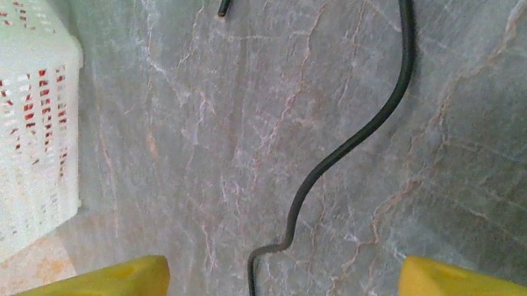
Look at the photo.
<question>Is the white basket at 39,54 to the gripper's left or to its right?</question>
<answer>left</answer>
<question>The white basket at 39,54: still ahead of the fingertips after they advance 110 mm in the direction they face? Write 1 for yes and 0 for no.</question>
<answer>1</answer>
